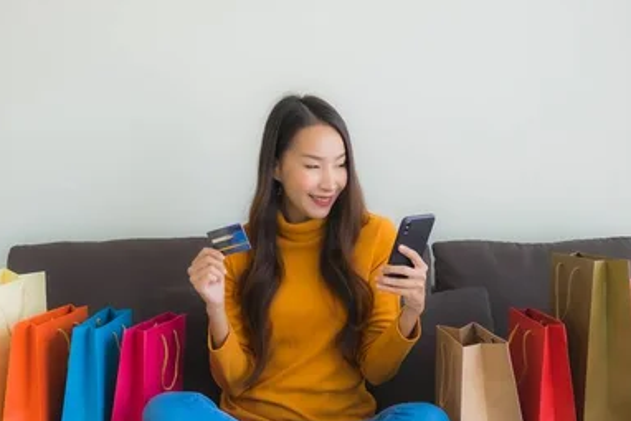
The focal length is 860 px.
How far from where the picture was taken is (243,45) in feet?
7.38

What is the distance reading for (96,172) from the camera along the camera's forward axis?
229cm

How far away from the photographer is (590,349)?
158 centimetres

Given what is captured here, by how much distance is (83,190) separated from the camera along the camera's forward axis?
2.29 metres

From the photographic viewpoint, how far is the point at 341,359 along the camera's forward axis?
1.77m

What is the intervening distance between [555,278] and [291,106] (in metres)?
0.65

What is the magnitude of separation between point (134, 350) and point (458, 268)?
814mm

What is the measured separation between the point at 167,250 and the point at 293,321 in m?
0.45

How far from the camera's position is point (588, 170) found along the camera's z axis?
89.2 inches

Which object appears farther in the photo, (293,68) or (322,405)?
(293,68)

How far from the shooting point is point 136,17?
7.42ft

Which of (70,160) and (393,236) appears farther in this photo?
(70,160)

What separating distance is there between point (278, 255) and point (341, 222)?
148 millimetres

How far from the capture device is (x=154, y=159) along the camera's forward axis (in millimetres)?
2278

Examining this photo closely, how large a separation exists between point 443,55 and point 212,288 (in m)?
0.97

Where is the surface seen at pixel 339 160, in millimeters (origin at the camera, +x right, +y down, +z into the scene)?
(48, -98, 1725)

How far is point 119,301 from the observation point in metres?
2.00

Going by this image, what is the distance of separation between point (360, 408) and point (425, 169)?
0.74 meters

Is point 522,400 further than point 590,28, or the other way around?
point 590,28

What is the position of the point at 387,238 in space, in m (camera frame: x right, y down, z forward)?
(0.15, 0.06, 1.82)

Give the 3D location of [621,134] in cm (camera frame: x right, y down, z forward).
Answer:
(79, -20, 226)
